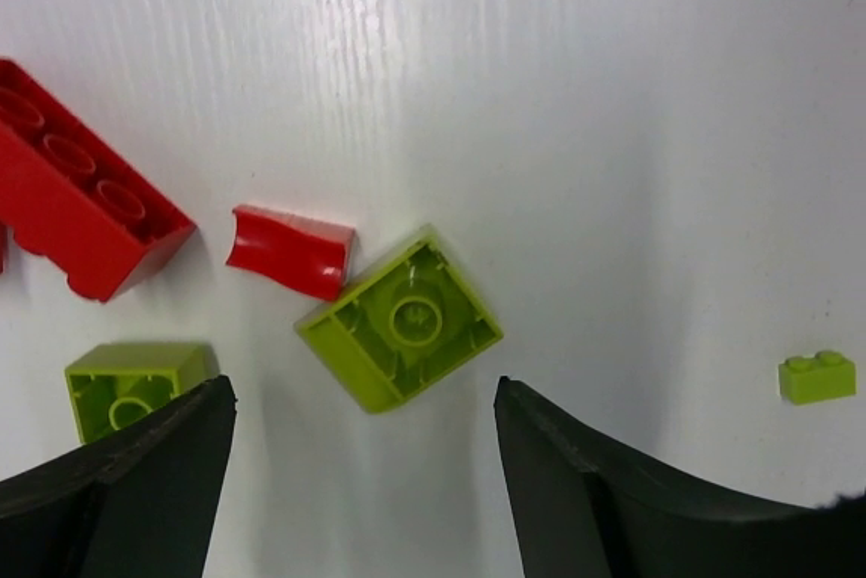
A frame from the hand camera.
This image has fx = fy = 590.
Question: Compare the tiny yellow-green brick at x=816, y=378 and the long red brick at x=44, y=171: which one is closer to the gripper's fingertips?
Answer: the long red brick

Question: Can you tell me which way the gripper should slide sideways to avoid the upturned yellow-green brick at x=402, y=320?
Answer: left

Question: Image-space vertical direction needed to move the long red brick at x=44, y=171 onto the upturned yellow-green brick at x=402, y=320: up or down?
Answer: down

